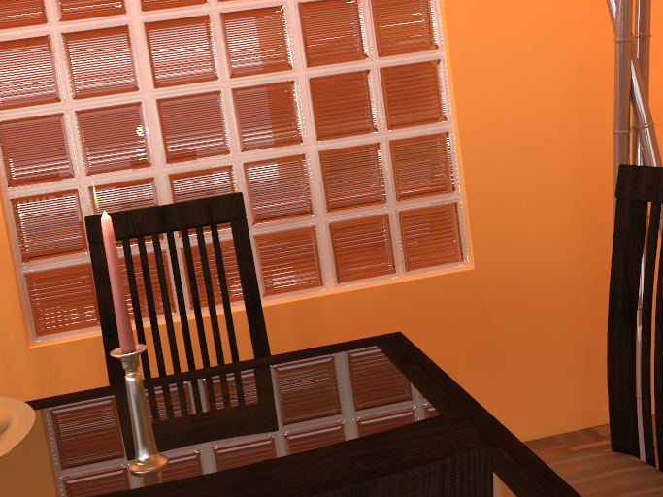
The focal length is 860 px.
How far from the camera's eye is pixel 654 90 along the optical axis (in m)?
2.18

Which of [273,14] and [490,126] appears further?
[490,126]

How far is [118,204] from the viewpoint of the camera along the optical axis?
1986 mm

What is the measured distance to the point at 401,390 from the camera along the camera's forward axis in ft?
3.57

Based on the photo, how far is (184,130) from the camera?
199 centimetres

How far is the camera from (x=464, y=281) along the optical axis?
2159mm

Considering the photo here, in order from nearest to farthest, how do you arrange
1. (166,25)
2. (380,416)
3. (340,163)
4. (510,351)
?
1. (380,416)
2. (166,25)
3. (340,163)
4. (510,351)

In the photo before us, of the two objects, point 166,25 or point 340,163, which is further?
point 340,163

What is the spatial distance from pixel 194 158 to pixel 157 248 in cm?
52

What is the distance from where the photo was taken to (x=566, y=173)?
2168mm

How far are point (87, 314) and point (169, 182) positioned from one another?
14.3 inches

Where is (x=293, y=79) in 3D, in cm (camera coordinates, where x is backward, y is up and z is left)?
(-201, 40, 9)

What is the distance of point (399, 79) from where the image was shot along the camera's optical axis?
6.77 ft

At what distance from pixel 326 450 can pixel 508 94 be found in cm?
183

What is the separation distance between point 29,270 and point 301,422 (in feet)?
3.78

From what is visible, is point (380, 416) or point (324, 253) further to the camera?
point (324, 253)

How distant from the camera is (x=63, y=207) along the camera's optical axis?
1.96m

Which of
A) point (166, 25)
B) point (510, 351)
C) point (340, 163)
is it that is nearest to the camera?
point (166, 25)

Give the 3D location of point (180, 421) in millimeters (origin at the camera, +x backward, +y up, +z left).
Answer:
(-1083, -217, 190)

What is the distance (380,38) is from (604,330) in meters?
0.95

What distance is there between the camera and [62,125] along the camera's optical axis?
6.33 feet

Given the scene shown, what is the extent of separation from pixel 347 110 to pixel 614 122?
1.99 feet

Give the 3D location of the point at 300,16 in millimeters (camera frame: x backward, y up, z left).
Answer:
(-1992, 544, 73)
